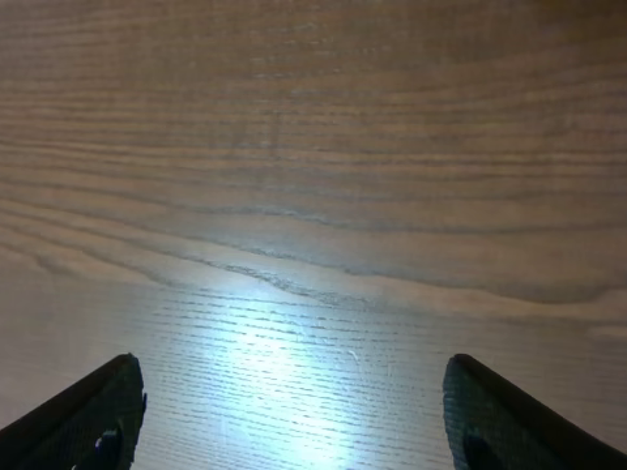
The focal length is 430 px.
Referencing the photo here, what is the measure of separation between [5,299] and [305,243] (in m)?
0.238

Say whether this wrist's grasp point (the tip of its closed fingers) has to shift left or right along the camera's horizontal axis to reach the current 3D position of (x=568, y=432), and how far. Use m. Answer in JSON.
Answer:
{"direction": "right", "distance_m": 0.043}

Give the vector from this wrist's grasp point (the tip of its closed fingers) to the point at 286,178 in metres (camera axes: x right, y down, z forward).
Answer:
(-0.009, -0.066, 0.143)

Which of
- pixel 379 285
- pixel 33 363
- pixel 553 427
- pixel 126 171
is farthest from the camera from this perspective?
pixel 33 363

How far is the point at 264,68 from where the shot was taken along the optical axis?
0.750ft

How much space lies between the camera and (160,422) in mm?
292

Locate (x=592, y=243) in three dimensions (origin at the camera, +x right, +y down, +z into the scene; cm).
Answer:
(13.4, 0.4, 21.2)

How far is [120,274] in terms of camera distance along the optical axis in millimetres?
275

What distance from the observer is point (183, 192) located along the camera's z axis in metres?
0.254

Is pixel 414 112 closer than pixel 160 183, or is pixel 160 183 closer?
pixel 414 112

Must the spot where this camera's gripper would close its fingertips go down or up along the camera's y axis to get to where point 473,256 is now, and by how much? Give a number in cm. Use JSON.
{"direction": "up", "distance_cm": 2.3}

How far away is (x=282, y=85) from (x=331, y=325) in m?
0.138

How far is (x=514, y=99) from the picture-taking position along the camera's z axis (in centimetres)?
20.7

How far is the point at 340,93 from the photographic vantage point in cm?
22.3

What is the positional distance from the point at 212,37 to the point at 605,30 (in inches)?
7.48

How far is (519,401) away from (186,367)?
0.245 m

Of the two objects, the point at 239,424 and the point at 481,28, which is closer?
the point at 481,28

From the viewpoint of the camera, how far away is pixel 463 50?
207 mm

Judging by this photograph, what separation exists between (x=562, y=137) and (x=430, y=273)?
9.0 centimetres

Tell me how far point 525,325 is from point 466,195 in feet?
0.246

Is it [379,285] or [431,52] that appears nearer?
[431,52]

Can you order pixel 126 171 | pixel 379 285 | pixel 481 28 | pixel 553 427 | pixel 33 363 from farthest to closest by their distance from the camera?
pixel 33 363, pixel 126 171, pixel 379 285, pixel 481 28, pixel 553 427

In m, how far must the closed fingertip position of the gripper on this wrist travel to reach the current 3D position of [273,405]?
0.190

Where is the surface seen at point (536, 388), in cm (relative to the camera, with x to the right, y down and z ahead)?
(11.8, 8.2, 23.2)

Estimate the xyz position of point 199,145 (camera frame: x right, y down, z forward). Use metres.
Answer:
(-0.067, -0.053, 0.246)

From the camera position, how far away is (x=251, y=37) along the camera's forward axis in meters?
0.227

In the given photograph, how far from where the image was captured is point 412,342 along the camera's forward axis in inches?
9.50
